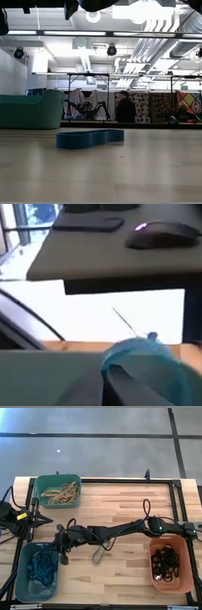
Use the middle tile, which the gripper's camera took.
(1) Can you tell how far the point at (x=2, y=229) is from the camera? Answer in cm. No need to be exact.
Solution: Approximately 315 centimetres.
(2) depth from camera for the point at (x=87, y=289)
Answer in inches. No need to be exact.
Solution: About 24 inches.
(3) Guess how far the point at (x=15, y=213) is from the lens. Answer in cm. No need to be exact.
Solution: 311 centimetres or so.
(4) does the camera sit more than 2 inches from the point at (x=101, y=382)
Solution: yes
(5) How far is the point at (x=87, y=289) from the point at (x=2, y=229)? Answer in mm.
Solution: That's roughly 2751 millimetres.
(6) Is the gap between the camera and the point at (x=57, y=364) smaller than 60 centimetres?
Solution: yes
